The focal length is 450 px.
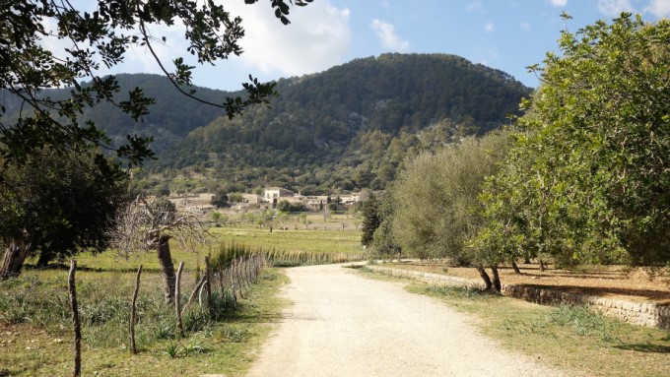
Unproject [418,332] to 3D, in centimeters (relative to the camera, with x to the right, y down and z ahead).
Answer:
(237, 409, 1284)

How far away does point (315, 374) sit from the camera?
338 inches

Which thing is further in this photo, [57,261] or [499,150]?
[57,261]

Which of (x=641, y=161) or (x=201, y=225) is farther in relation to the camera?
(x=201, y=225)

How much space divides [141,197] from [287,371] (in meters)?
8.80

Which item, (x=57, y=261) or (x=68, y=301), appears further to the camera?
(x=57, y=261)

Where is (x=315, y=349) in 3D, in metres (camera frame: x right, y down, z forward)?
(-0.45, 3.78, 10.57)

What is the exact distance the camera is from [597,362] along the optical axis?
9680 mm

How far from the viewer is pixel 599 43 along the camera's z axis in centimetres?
948

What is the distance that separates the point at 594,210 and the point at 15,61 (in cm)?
869

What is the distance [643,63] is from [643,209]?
165 inches

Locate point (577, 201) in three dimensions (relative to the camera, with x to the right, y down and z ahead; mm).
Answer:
(4486, 237, 8336)

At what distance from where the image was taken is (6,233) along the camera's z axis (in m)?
4.88

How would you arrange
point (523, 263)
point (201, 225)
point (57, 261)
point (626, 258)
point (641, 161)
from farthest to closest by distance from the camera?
1. point (523, 263)
2. point (57, 261)
3. point (201, 225)
4. point (626, 258)
5. point (641, 161)

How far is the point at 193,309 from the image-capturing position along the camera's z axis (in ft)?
42.6

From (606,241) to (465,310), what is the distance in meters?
10.1

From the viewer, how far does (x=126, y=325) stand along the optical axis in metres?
11.6

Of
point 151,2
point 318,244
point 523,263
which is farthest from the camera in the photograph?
point 318,244

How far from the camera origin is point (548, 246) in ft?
40.3

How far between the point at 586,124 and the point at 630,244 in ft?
14.1

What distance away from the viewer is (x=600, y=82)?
8930 mm

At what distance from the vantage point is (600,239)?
8.68 metres

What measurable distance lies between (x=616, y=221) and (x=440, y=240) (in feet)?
46.9
